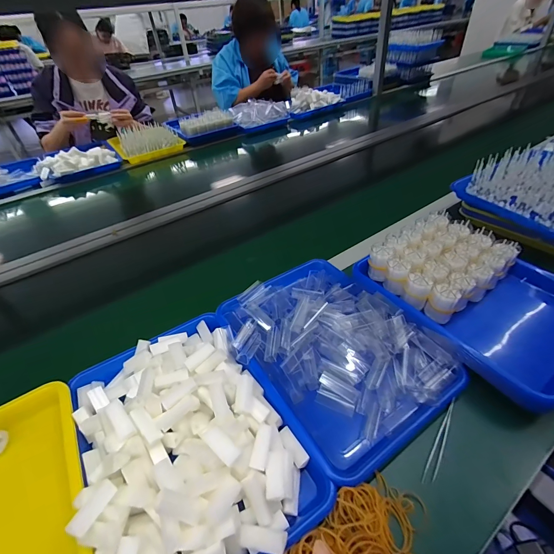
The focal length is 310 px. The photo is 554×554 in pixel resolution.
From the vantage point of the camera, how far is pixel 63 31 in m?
1.227

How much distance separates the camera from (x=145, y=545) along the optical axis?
29.6cm

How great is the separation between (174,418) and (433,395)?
0.333 m

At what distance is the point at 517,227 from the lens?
2.055 ft

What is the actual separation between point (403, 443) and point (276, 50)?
2.157 meters

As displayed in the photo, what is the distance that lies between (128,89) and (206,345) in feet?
5.466

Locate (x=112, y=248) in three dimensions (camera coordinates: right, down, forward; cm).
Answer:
(-69.6, -11.9, 129.6)

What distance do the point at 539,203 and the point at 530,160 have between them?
0.154m

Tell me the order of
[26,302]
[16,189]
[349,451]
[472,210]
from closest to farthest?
1. [349,451]
2. [472,210]
3. [16,189]
4. [26,302]

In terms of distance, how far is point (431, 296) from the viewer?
0.471 m

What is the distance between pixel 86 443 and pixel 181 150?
1192 millimetres

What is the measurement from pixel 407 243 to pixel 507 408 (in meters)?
0.286

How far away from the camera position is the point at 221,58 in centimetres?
179.0

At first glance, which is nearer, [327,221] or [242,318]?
[242,318]

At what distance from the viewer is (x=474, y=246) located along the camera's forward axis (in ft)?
1.777

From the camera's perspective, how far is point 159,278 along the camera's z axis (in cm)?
149.9

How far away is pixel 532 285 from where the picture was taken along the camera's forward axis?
0.535 metres

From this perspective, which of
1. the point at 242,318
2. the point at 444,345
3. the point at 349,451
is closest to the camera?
the point at 349,451

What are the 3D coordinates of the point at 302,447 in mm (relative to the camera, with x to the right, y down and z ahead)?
(31, 204, 366)

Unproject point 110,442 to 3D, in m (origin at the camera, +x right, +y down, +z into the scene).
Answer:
(-0.189, 0.188, 0.347)

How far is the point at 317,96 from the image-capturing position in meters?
1.643

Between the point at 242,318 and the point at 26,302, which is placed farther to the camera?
the point at 26,302

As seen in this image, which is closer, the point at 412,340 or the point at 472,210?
the point at 412,340
